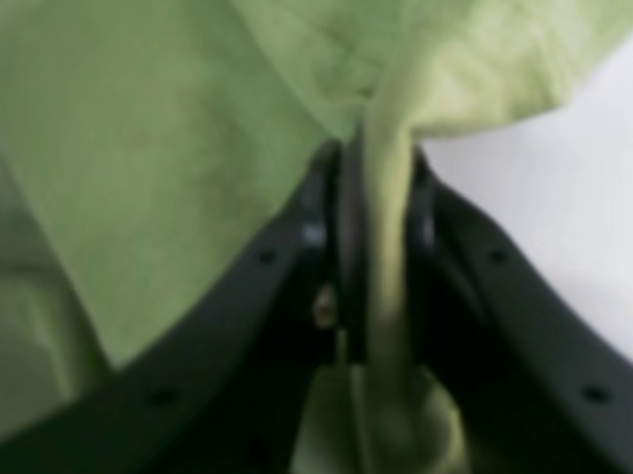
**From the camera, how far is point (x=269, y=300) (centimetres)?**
7.5 cm.

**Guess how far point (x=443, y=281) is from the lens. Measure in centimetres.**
8.5 cm.

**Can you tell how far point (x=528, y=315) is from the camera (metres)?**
0.068 m.

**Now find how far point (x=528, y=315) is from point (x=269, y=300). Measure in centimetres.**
3.5 cm.

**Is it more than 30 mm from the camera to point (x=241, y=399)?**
Yes.

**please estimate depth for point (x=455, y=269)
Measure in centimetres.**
8.3 cm.

